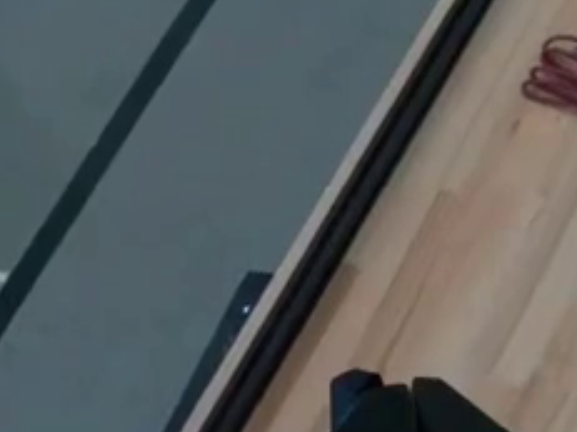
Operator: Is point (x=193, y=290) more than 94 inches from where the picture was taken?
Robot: No
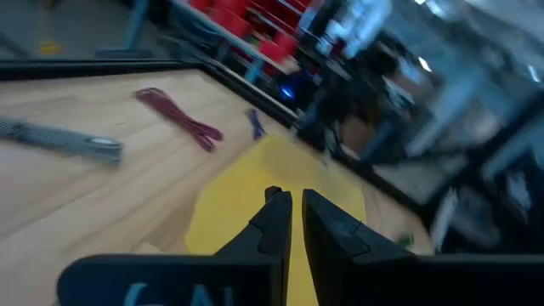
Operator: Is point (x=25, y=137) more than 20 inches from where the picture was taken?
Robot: No
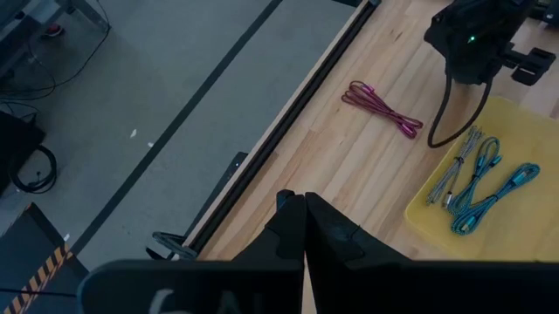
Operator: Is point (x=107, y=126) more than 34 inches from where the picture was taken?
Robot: Yes
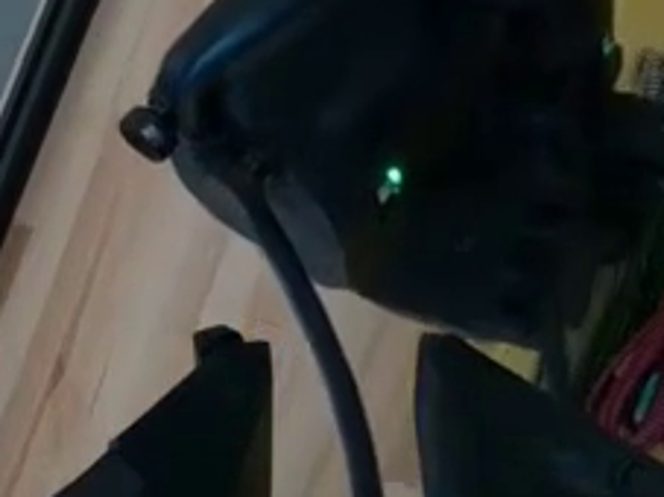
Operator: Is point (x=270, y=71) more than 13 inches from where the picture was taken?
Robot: No
